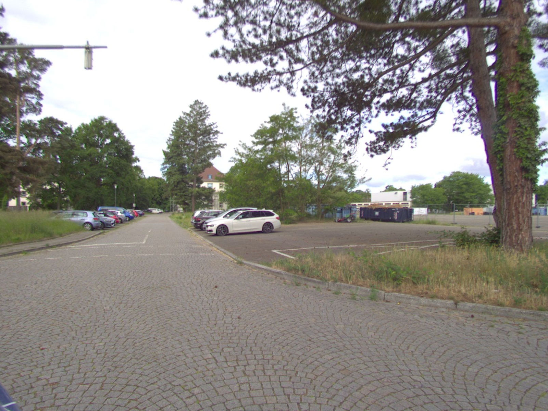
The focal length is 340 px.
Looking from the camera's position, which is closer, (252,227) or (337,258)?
(337,258)

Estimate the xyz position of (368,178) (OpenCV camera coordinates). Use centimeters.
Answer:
(823, -224, 3039)

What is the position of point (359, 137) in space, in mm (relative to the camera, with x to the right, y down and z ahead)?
(3813, -2971, 15536)

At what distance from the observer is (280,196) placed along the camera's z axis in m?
31.3

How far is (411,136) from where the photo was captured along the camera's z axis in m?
15.8

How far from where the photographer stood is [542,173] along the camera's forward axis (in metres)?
8.78

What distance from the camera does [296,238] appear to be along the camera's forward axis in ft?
53.6

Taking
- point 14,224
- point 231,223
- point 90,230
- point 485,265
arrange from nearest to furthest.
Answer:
point 485,265, point 14,224, point 231,223, point 90,230

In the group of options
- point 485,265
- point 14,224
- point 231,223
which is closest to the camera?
point 485,265

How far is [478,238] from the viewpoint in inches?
406

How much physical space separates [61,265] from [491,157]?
40.5 feet

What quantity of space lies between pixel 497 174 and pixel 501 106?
2.05 meters

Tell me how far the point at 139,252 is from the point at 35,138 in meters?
75.4

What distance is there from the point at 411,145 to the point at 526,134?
6543 mm

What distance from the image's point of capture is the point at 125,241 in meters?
15.5

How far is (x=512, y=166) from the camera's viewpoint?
29.4 feet

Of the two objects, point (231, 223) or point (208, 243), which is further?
point (231, 223)

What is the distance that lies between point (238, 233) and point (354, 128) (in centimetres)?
930

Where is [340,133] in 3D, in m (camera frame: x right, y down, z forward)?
(2.90, -3.04, 15.08)

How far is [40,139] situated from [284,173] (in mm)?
54150

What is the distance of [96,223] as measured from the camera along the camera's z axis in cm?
2404

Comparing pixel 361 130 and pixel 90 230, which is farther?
pixel 90 230

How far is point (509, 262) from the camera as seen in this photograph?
6.95 m
